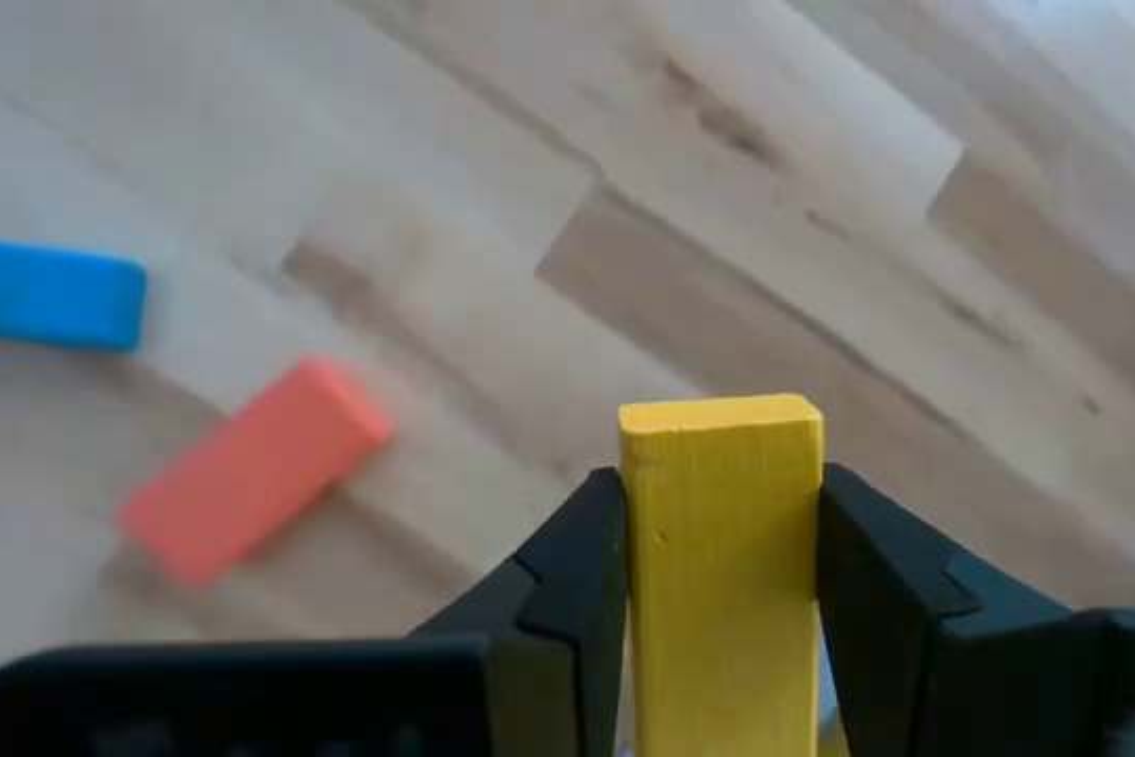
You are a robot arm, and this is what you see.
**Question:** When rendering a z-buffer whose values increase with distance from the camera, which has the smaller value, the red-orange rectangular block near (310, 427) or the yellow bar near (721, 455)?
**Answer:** The yellow bar.

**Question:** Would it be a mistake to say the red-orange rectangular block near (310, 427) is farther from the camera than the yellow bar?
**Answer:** No.

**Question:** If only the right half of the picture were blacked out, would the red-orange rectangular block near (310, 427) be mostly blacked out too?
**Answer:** No.

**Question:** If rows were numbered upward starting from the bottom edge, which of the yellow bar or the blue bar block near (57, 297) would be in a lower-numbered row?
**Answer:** The yellow bar.

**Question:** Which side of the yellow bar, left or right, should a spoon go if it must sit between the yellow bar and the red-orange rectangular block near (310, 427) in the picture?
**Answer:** Left.

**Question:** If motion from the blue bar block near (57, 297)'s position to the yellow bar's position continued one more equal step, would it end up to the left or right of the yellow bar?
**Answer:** Right.

